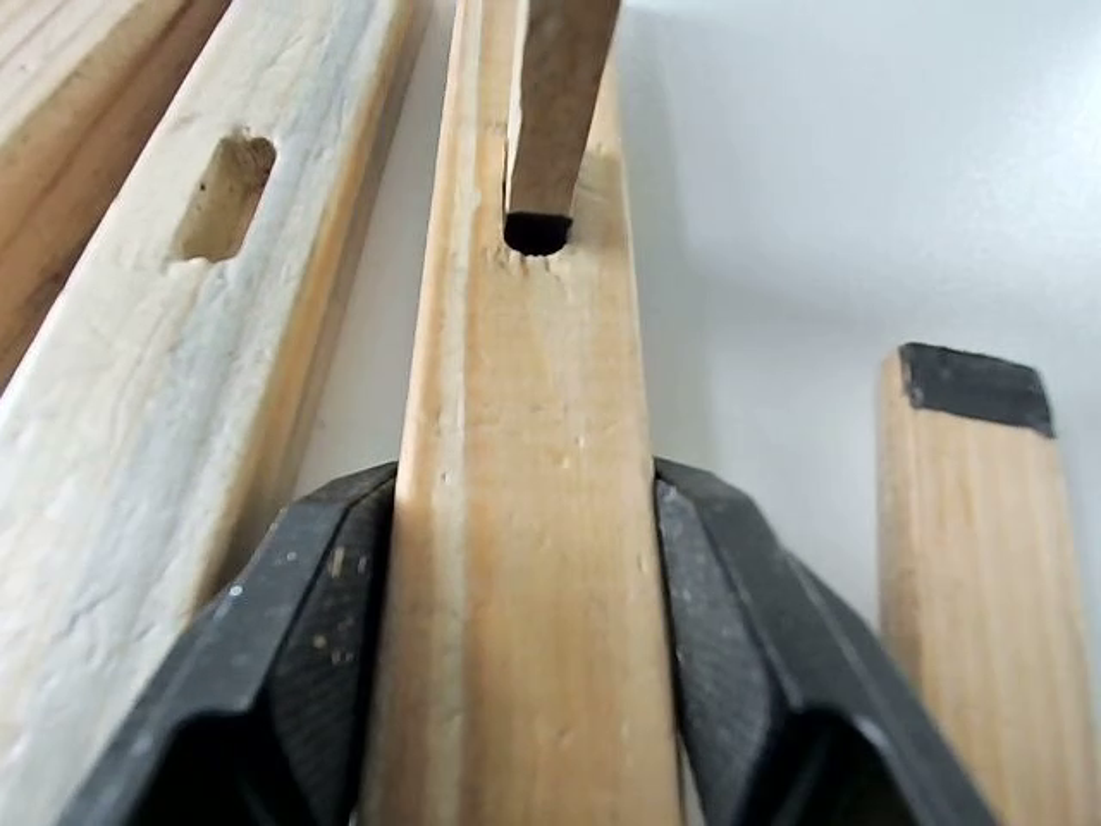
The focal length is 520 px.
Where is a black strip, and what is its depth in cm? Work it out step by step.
Location: (969, 386)
Edge pixels: (904, 372), (1047, 402)
Apparent size = sqrt((1047 - 904)**2 + (402 - 372)**2) = 146 px
Physical size ~ 2.7 cm
Distance = focal length * physical size / apparent size = 520 * 2.7 / 146 = 9.6 cm
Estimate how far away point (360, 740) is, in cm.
6.7
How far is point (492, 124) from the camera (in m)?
0.109
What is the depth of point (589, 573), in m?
0.074
